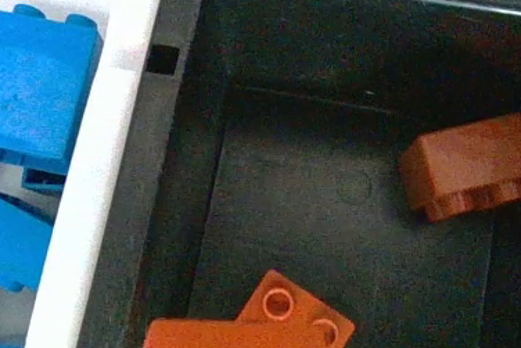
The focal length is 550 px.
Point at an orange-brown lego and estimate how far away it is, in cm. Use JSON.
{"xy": [464, 168], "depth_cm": 15.9}
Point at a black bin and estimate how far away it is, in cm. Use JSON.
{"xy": [301, 61], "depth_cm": 16.9}
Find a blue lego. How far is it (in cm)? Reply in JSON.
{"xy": [33, 68], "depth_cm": 14.9}
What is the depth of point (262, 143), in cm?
19.5
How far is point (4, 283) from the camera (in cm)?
16.6
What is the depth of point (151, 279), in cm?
12.7
